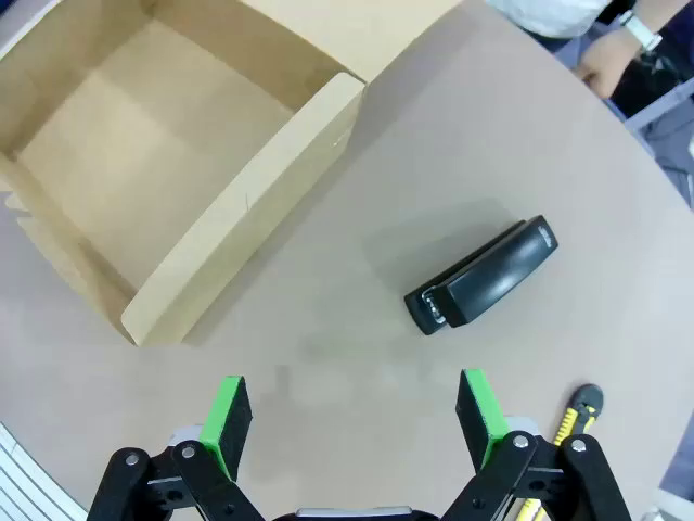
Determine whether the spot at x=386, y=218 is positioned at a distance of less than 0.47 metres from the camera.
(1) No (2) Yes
(2)
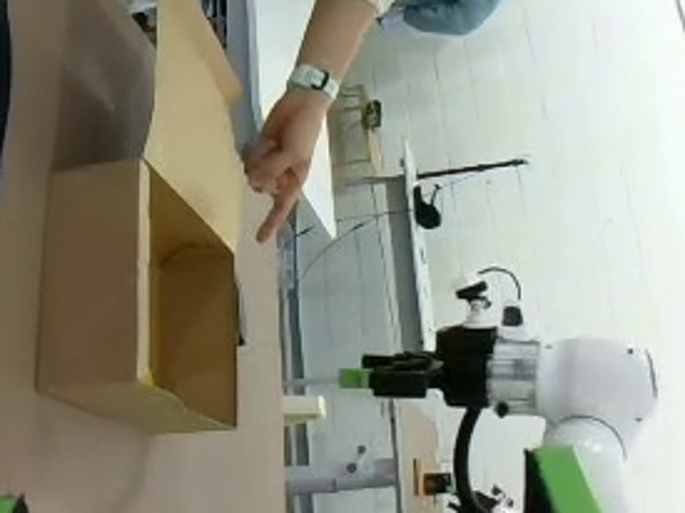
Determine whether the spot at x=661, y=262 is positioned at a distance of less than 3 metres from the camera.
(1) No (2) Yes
(1)
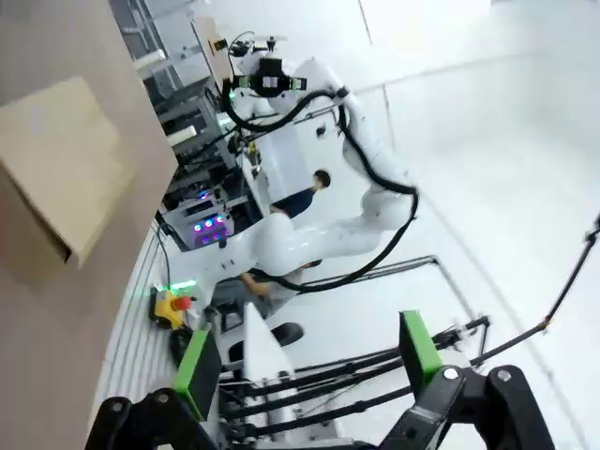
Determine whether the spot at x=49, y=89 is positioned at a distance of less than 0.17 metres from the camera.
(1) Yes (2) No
(2)
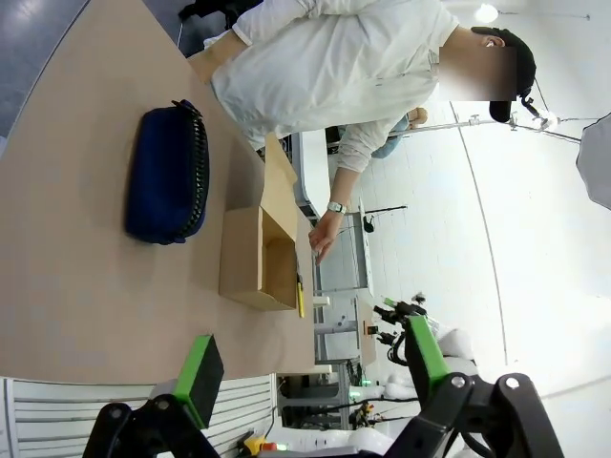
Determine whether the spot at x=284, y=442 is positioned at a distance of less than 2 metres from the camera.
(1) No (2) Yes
(2)
